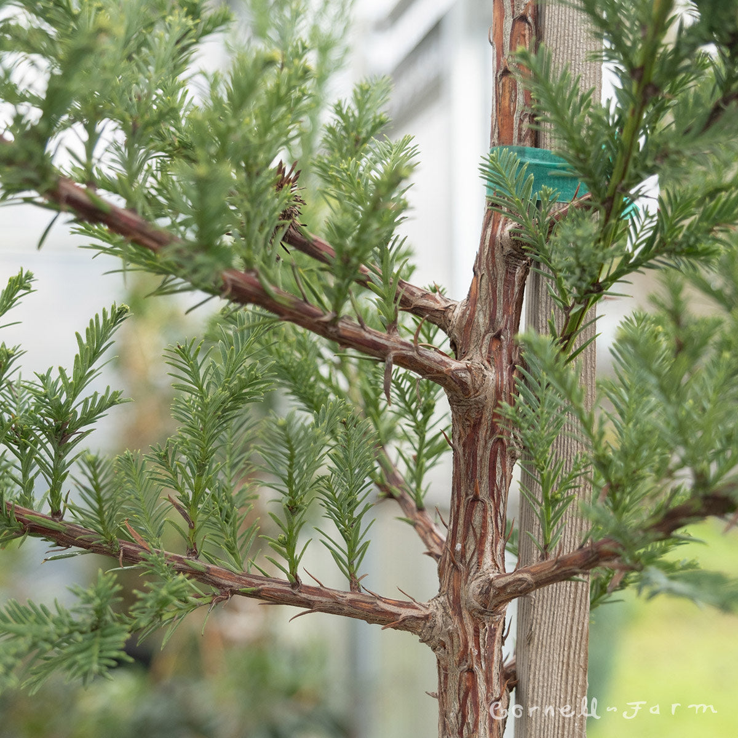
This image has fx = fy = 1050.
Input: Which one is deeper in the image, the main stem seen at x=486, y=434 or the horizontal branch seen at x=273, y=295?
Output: main stem
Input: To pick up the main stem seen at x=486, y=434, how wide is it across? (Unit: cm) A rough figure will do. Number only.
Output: 2
